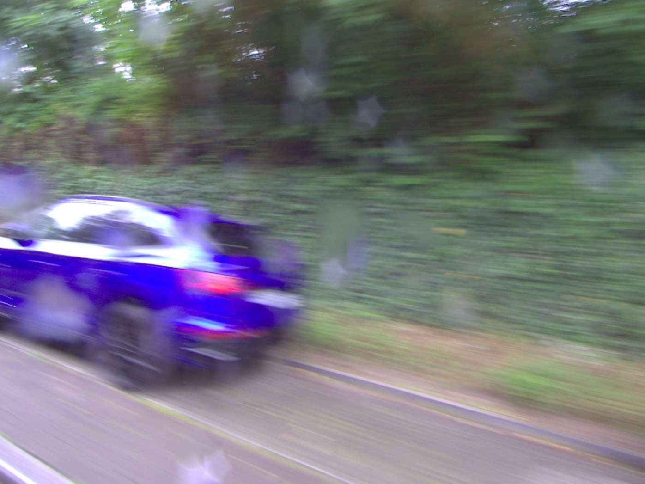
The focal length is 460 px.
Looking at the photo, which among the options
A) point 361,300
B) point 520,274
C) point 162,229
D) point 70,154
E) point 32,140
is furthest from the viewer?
point 32,140

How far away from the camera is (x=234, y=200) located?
298 inches

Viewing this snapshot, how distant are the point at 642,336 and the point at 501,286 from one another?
1.44 meters

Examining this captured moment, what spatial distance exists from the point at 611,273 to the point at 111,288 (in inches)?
199

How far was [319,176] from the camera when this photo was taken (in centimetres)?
694

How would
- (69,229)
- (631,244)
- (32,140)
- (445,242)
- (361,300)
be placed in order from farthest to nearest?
(32,140) → (361,300) → (445,242) → (631,244) → (69,229)

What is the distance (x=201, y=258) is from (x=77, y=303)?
4.53 feet

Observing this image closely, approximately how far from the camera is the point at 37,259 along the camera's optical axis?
450cm

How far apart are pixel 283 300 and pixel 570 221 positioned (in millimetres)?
3351

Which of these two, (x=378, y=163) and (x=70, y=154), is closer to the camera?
(x=378, y=163)

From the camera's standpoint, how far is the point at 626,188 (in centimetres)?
502

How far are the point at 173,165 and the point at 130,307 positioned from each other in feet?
16.6

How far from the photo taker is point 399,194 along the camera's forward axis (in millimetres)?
6259

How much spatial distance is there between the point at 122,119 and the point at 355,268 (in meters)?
5.56

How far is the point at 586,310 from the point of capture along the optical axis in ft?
16.9

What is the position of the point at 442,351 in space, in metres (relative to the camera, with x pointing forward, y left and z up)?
(5.11, -1.33, -1.17)

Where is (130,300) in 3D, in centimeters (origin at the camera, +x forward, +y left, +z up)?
(413, 179, -52)

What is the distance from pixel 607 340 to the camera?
5.08 meters

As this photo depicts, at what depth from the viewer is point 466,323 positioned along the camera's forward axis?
5847mm

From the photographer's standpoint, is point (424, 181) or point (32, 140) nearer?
point (424, 181)

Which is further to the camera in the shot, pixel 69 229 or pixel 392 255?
pixel 392 255

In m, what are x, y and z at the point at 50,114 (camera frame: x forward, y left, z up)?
(10.01, 6.13, 2.76)

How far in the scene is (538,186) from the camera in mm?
5523
